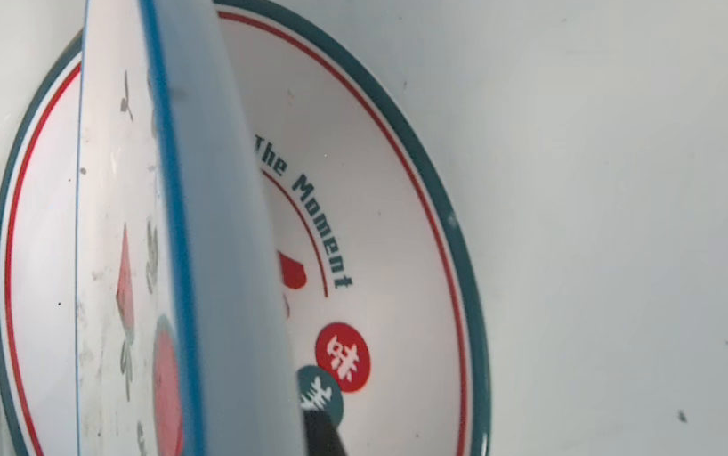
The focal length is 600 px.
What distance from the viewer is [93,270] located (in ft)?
0.626

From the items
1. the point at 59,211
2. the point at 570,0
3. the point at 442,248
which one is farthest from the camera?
the point at 59,211

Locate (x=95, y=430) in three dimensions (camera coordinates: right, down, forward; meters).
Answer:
(-0.091, 0.063, 0.205)

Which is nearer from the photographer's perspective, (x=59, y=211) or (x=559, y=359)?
(x=559, y=359)

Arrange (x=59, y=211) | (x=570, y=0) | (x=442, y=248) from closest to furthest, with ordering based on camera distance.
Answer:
(x=442, y=248) < (x=570, y=0) < (x=59, y=211)

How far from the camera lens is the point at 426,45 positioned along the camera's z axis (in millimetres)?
181

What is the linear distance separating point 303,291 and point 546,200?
0.236 ft

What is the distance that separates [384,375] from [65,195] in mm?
138

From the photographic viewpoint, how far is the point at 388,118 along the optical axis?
13.4cm

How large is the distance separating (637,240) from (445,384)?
6.8cm

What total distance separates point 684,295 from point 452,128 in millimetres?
68

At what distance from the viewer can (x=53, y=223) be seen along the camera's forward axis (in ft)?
0.707

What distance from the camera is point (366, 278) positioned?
5.74 inches

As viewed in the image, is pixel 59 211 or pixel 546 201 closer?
pixel 546 201

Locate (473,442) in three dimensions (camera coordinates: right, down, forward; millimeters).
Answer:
(20, 38, 136)

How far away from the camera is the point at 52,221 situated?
0.216 meters

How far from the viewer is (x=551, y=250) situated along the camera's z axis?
179 mm

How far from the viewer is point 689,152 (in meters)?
0.164

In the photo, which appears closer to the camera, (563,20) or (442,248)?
(442,248)

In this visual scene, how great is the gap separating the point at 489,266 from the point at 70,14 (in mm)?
157

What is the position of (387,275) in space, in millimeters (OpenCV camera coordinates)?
(4, 9, 142)

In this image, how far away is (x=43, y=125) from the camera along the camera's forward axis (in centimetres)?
20.7

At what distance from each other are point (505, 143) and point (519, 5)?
0.037 meters
